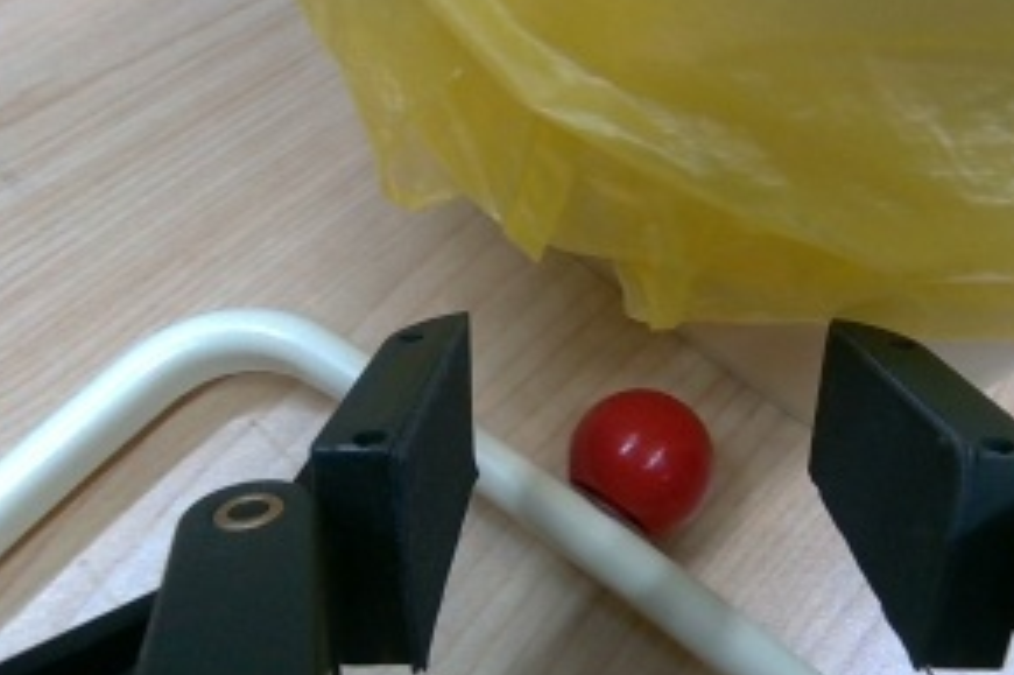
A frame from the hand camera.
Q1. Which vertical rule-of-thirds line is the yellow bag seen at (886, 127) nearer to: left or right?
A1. right

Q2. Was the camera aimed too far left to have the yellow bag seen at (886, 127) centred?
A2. yes

